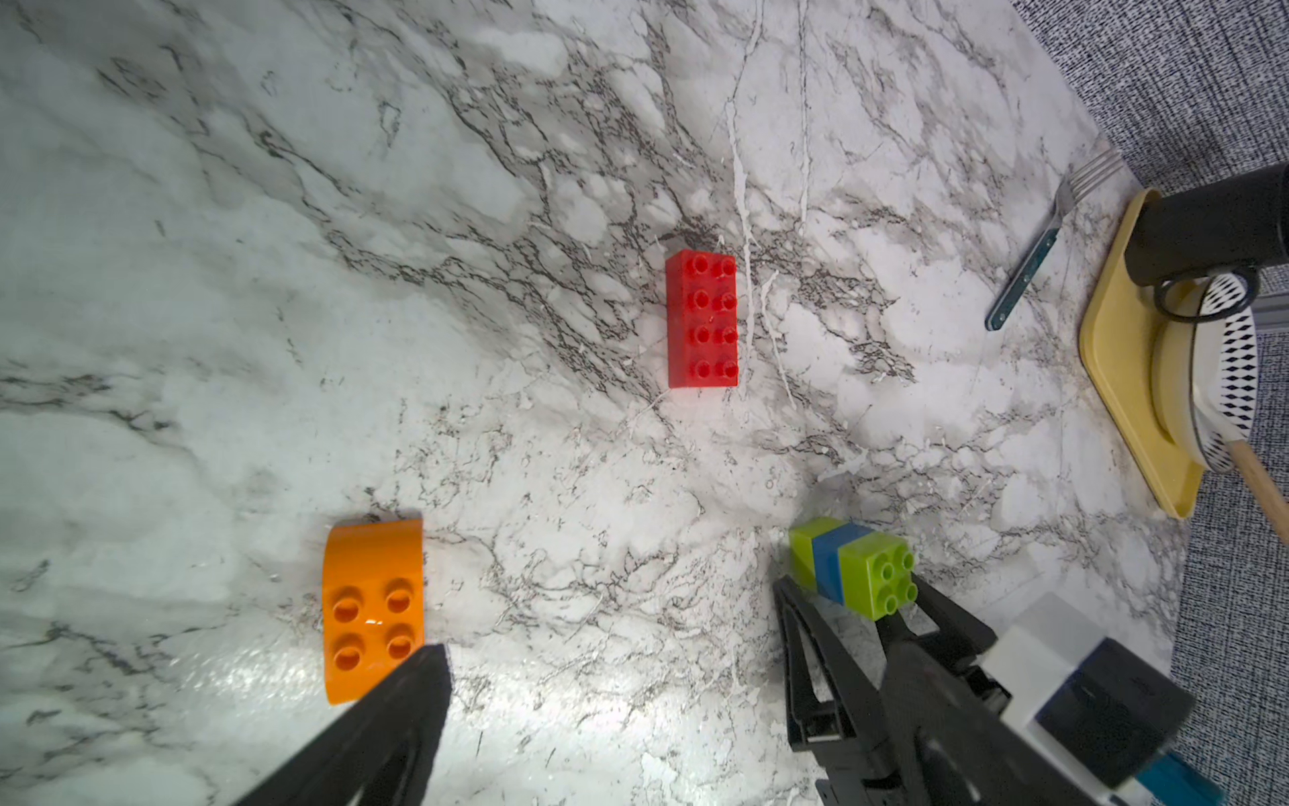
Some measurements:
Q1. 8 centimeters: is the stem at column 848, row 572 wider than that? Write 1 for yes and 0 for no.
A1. 0

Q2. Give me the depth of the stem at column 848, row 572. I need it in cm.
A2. Around 23.2 centimeters.

